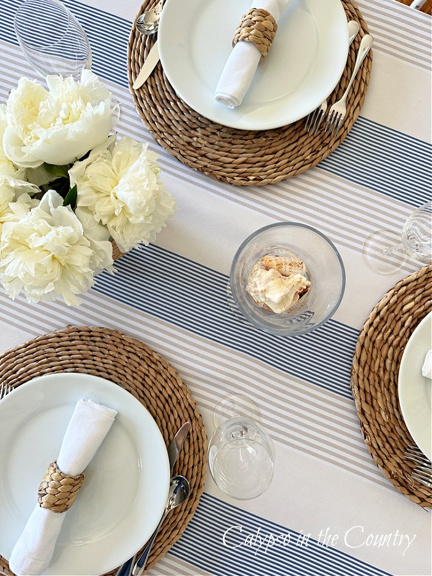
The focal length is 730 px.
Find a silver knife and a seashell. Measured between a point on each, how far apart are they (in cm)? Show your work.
Silver knife: at (147, 66), depth ≈ 103.4 cm
Seashell: at (276, 289), depth ≈ 95.0 cm
Gap across the image ≈ 36.1 cm
Depth gap = 103.4 - 95.0 = 8.4 cm
Straight-line distance = √(gap across the image² + depth gap²) = √(36.1² + 8.4²) = 37.1 cm
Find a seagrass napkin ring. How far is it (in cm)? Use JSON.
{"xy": [58, 489], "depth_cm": 96.1}
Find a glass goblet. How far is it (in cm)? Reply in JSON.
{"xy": [240, 452], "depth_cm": 104.6}
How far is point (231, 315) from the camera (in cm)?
104.6
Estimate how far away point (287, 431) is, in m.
1.047
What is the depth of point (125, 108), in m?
1.056
